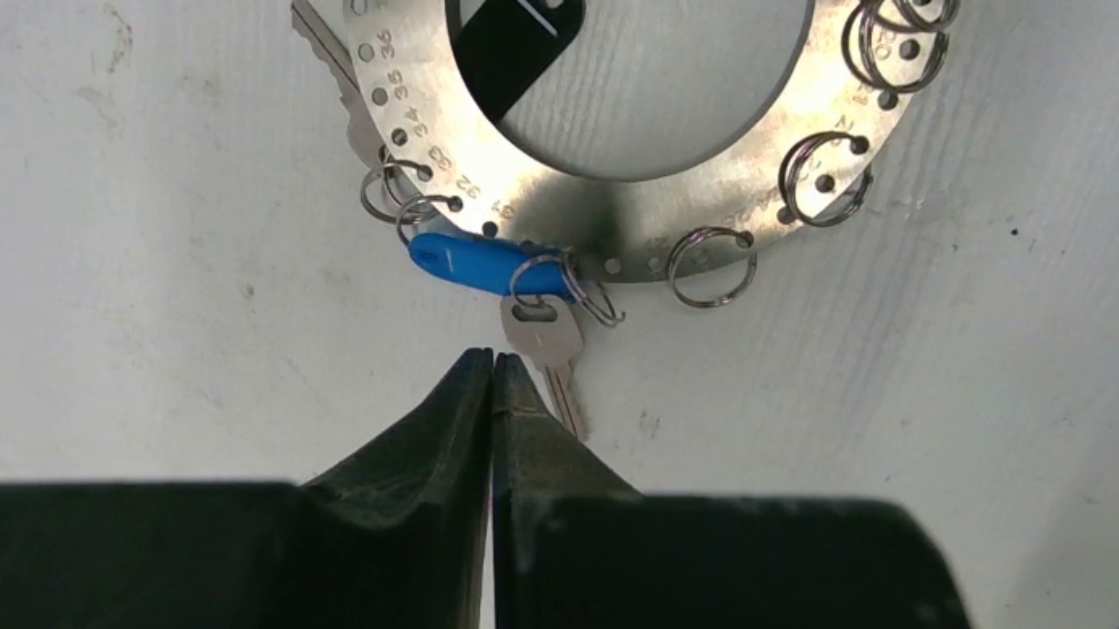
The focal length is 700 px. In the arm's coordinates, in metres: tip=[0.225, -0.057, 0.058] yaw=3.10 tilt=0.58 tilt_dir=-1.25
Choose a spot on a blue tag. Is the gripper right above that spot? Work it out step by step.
Blue tag: at (472, 262)
Going straight down, the gripper lands at: (539, 293)
Gap right in the image ≈ -0.019 m
Gap up in the image ≈ 0.007 m
Image right, in the arm's axes = (cos(yaw), sin(yaw)) = (cos(3.10), sin(3.10)) = (-0.999, 0.042)
Image up, in the arm's axes = (-sin(yaw), cos(yaw)) = (-0.042, -0.999)
Move = gap right × image right + gap up × image up = -0.019 × (-0.999, 0.042) + 0.007 × (-0.042, -0.999) = (0.019, -0.008) m
Target = tip + move = (0.225, -0.057) + (0.019, -0.008) = (0.244, -0.065) m
Length of the move = √(0.019² + (-0.008)²) = 0.021 m
Lined up (within 0.02 m)? 0.021 ≥ 0.02, so no
